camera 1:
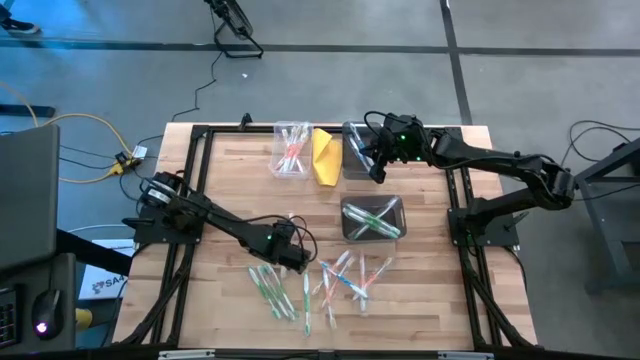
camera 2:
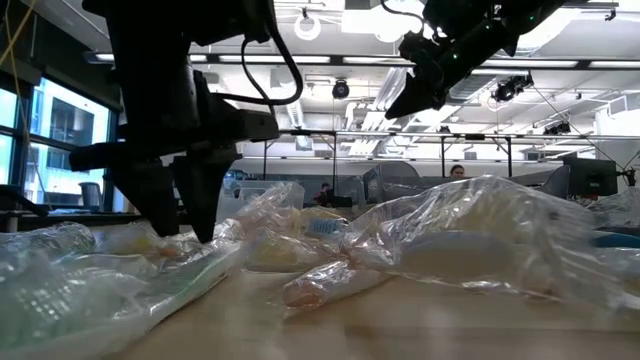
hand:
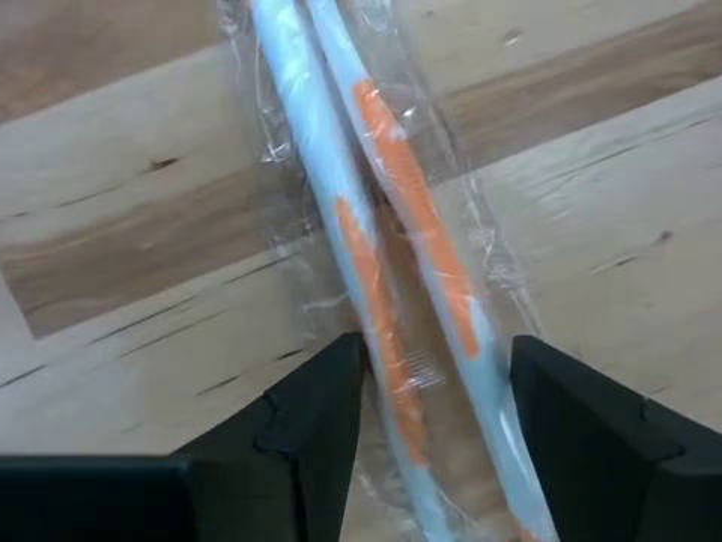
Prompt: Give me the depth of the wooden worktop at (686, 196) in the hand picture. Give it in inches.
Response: 4.3

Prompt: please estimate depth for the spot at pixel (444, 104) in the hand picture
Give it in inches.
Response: 4.2

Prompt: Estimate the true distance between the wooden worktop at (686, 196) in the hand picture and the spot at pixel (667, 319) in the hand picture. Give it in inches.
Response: 1.2

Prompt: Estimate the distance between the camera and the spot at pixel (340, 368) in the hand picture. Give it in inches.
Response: 3.3

